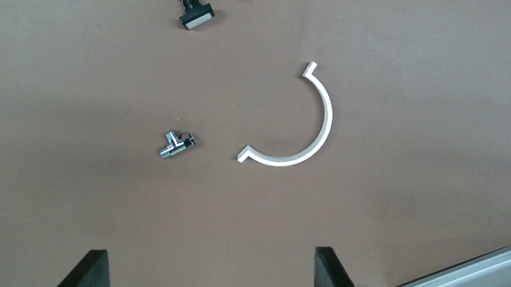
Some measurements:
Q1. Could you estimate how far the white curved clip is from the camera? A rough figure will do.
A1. About 559 mm from the camera.

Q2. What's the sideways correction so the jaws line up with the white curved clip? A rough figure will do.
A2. My estimate is 78 mm to the right.

